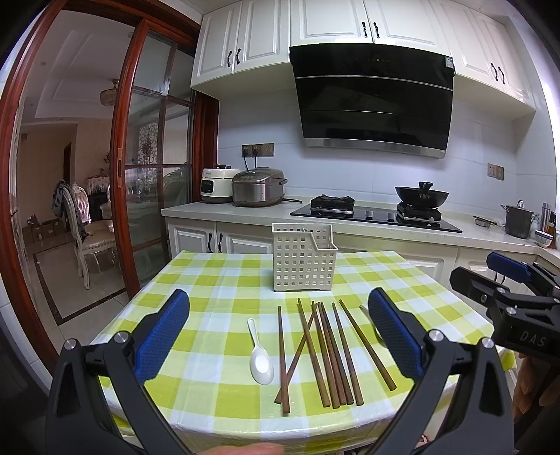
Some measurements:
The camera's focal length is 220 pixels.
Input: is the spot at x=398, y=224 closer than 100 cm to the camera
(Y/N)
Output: Y.
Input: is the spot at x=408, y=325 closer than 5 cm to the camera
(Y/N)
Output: N.
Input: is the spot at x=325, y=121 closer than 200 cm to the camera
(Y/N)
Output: Y.
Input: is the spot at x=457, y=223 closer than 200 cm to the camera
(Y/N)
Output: Y.
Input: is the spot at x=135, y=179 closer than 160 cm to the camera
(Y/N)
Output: Y.
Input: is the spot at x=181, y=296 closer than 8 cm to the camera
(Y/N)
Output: N.
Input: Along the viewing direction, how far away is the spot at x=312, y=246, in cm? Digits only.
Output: 46.8
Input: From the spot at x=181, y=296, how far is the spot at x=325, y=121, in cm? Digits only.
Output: 126.1
